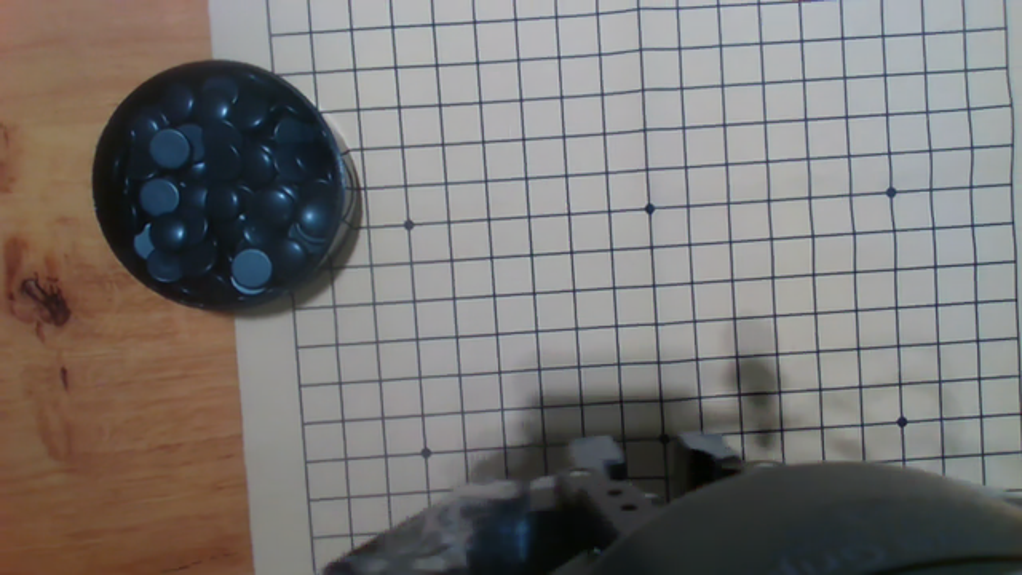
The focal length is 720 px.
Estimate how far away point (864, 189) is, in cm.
42.5
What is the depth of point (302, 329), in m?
0.428
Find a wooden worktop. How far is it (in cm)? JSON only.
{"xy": [96, 384], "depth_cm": 43.0}
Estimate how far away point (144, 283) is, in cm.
38.5
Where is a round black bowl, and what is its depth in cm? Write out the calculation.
Position in the image: (224, 182)
Edges: (155, 75), (283, 293)
Apparent span = sqrt((283 - 155)^2 + (293 - 75)^2) = 253 px
Actual span: about 13.1 cm
Depth = focal length * actual span / apparent span = 720 * 13.1 / 253 = 37.3 cm
